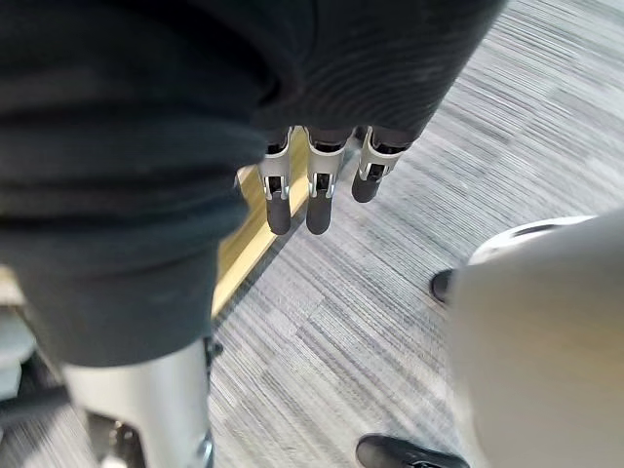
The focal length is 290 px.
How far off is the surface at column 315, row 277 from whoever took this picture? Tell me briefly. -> Maybe 59 centimetres.
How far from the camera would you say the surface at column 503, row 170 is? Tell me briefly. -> 52 centimetres, roughly.
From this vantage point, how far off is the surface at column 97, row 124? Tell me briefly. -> It's 4 centimetres away.
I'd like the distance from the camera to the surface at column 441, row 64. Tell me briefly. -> Looks like 6 centimetres.
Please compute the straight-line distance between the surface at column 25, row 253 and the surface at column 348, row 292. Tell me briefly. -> Roughly 55 centimetres in a straight line.
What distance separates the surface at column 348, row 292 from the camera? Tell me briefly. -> Looks like 57 centimetres.
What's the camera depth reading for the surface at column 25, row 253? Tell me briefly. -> About 4 centimetres from the camera.
